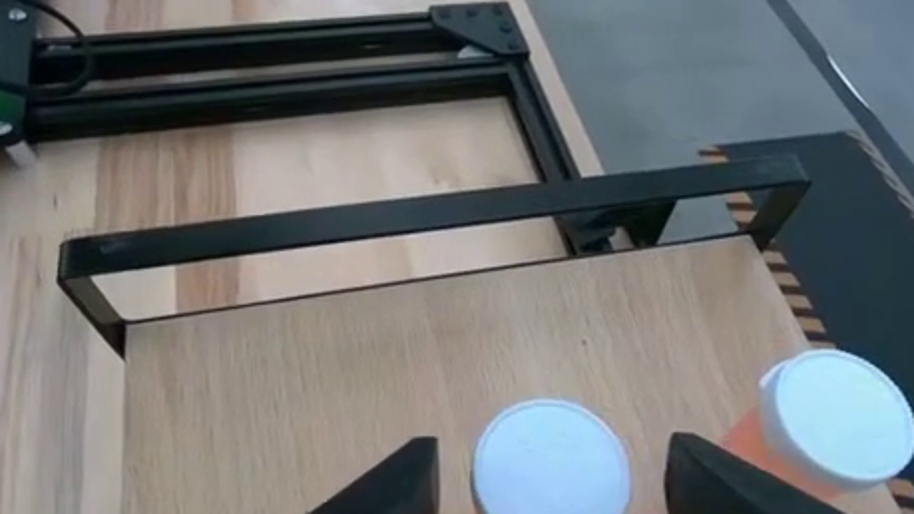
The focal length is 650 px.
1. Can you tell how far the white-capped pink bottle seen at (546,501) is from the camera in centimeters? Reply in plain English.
The picture puts the white-capped pink bottle seen at (546,501) at a depth of 10 centimetres.
